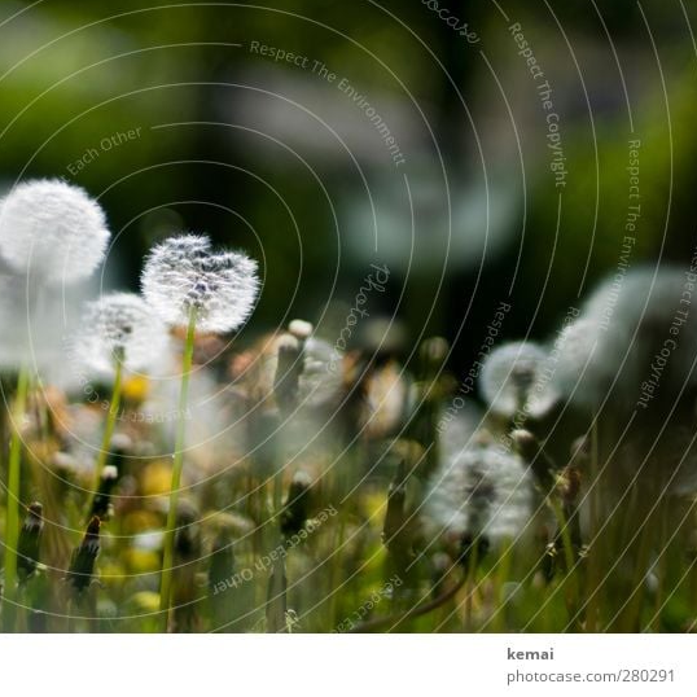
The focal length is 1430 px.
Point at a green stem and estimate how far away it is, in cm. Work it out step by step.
Position in the image: (176, 472)
Edges: (166, 630), (192, 308)
Size in pixels = sqrt((192 - 166)^2 + (630 - 308)^2) = 323 px
Real size ≈ 10.8 cm
Distance from the camera = focal length * real size / size in pixels = 1430 * 10.8 / 323 = 47.8 cm
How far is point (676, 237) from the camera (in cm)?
50.0
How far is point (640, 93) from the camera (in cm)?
49.6
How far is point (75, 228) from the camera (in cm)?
47.5
